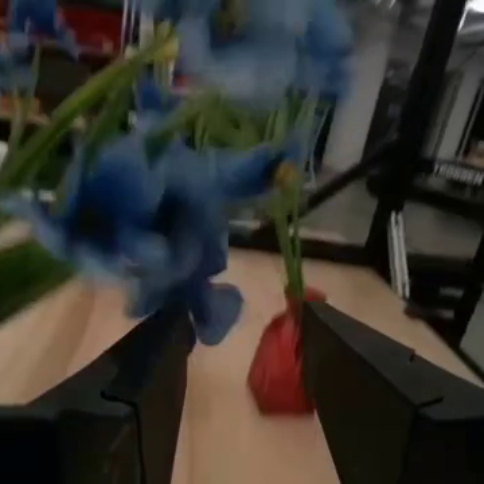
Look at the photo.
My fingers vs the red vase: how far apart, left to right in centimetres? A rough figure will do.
5 to the right
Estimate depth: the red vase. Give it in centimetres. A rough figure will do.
39
